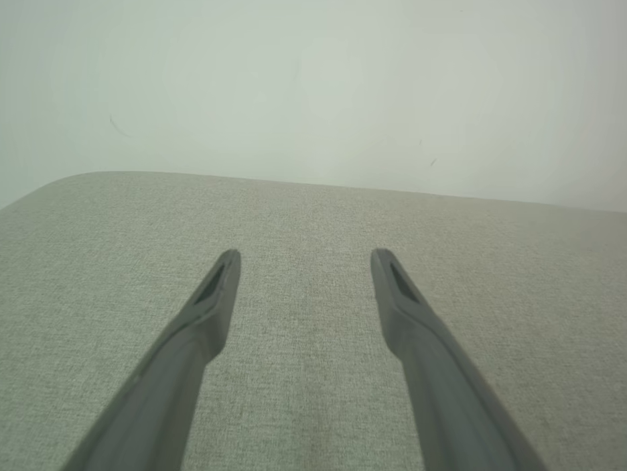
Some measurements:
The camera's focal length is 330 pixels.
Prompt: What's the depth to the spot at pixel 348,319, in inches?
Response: 9 in.

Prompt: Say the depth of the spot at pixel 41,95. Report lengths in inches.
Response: 21 in.

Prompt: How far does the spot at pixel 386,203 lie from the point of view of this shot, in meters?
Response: 0.42 m.

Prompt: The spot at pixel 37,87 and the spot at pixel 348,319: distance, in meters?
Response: 0.67 m.

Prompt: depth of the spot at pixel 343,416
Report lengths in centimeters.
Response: 18 cm.

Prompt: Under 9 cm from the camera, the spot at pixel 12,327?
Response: No.

